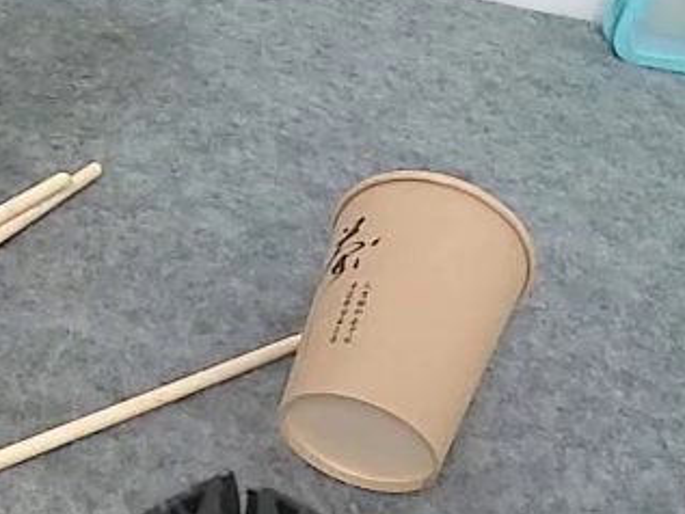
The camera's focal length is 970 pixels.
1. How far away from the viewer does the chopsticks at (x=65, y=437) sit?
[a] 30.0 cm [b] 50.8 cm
[a] 30.0 cm
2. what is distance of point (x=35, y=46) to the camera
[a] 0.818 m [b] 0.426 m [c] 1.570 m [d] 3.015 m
[b] 0.426 m
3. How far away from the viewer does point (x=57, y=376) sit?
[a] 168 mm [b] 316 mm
[b] 316 mm
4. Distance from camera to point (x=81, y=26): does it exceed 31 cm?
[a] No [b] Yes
[b] Yes
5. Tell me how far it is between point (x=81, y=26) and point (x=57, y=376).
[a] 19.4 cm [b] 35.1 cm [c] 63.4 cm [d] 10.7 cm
[a] 19.4 cm
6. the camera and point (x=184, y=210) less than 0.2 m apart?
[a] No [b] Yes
[a] No
